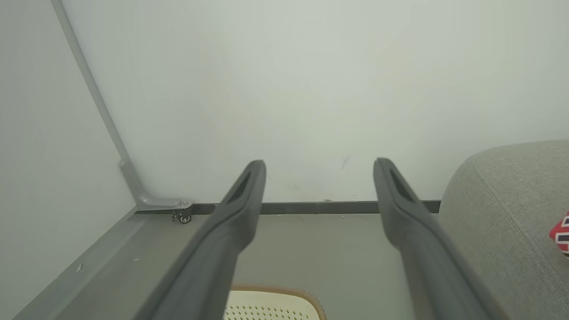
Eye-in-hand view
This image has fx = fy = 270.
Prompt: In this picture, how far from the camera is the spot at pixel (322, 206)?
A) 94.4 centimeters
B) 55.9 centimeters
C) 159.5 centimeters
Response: A

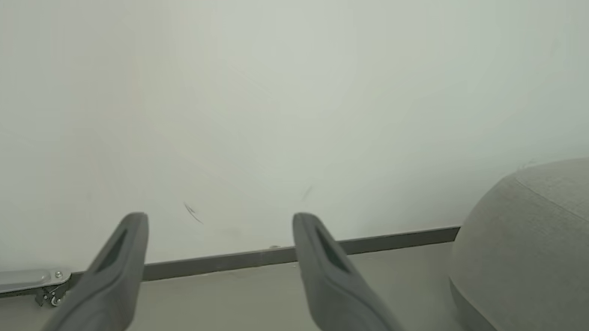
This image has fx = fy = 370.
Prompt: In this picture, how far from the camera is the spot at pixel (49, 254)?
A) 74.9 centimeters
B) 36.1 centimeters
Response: A

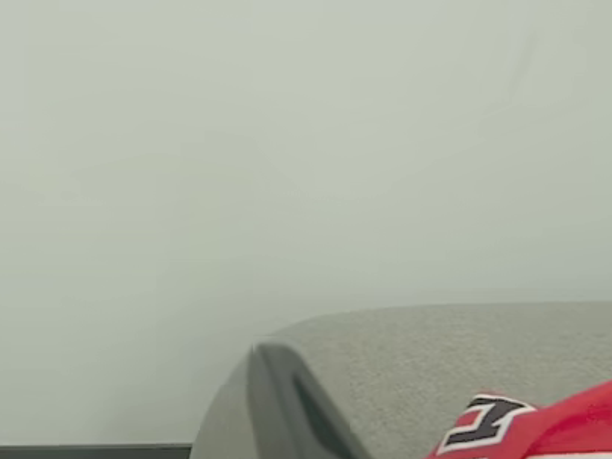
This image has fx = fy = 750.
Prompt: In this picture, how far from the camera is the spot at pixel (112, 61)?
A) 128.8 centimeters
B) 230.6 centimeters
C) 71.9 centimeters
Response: C

